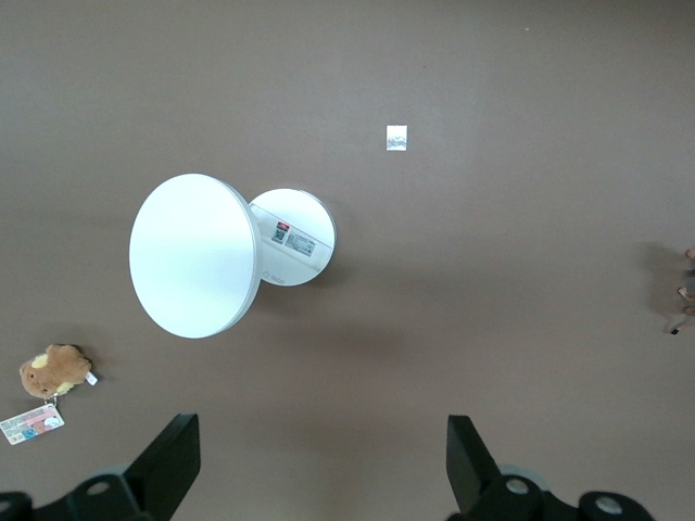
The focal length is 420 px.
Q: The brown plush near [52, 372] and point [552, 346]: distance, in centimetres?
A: 66.0 centimetres
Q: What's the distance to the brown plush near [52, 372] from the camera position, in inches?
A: 21.6 inches
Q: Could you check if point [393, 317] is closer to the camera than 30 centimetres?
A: No
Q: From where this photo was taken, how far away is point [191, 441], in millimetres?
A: 145 millimetres
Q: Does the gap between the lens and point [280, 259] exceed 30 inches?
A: No
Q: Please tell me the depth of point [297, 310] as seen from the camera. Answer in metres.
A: 0.555 metres
